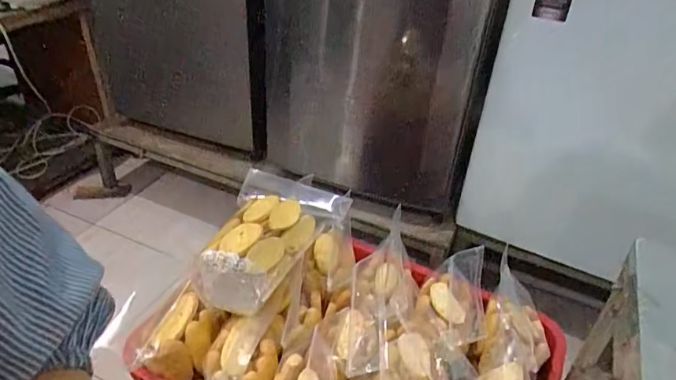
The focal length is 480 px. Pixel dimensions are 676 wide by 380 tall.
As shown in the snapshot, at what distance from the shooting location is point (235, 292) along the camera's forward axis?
674 millimetres

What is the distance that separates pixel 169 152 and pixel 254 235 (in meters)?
0.888

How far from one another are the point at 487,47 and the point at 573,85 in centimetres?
27.5

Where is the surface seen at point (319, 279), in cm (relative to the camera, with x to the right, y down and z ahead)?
(-3.2, 15.2, 81.6)

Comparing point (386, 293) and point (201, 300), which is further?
point (386, 293)

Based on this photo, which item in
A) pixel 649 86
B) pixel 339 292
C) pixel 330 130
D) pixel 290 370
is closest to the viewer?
pixel 290 370

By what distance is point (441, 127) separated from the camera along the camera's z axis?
3.727 ft

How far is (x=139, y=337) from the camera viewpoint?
0.687 meters

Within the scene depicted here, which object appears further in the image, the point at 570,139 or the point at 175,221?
the point at 175,221

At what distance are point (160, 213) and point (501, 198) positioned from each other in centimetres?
110.8

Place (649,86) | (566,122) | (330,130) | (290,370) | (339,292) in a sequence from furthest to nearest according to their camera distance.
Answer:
(330,130), (566,122), (649,86), (339,292), (290,370)

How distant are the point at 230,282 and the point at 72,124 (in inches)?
54.55

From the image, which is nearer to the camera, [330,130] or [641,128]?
[641,128]

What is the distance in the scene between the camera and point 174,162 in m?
1.481

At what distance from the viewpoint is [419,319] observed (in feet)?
2.435

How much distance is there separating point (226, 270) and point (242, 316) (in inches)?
3.94

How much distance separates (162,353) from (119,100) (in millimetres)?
1253

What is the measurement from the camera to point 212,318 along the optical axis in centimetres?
75.4

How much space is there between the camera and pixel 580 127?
4.006ft

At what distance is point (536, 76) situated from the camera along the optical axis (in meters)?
1.075

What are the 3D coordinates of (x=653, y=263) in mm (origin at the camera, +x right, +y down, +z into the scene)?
(358, 84, 544)

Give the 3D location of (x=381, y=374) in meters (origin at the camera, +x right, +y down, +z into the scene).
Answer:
(0.060, 0.254, 0.660)

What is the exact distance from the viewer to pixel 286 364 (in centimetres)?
67.7
